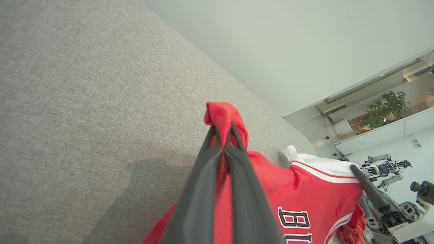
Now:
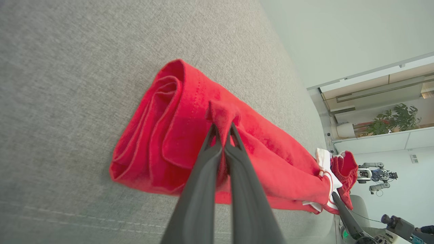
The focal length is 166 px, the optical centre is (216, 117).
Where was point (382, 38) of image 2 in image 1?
[354, 57]
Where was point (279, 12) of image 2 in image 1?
[247, 53]
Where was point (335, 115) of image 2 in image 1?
[329, 115]
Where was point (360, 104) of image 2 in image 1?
[350, 100]
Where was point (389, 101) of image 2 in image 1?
[376, 92]
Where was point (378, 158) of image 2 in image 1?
[382, 150]
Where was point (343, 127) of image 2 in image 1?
[339, 125]
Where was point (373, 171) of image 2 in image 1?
[380, 166]
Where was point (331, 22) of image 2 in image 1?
[300, 53]
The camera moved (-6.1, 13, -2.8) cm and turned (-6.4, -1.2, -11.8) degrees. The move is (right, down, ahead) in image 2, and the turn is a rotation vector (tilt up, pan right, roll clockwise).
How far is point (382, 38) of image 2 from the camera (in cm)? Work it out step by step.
Match in image 1: (354, 57)
Lens distortion: too large to triangulate
Estimated depth ≈ 62.2 cm
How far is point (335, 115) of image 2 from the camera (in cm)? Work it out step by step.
Match in image 1: (329, 115)
Lens distortion: small
Without the rotation = (329, 115) rotated by (6.4, 1.2, 11.8) degrees = (334, 120)
Shift in y = 120 − 115 = 5 px, too small to triangulate
Estimated depth ≈ 363.6 cm
